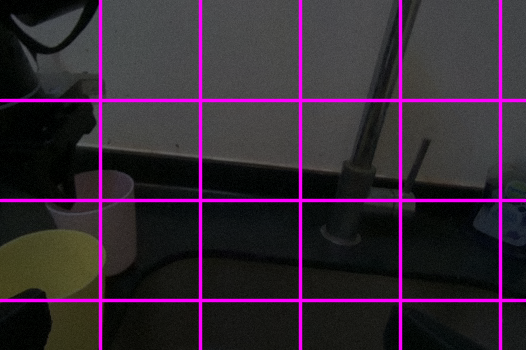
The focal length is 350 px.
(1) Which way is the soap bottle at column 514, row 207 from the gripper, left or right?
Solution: Right.
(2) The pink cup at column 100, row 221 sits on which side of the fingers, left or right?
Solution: Left.
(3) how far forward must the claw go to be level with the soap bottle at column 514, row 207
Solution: 26.1 centimeters.
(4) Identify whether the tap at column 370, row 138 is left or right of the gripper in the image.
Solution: Right.
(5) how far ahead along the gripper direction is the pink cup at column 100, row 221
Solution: 17.4 centimeters.
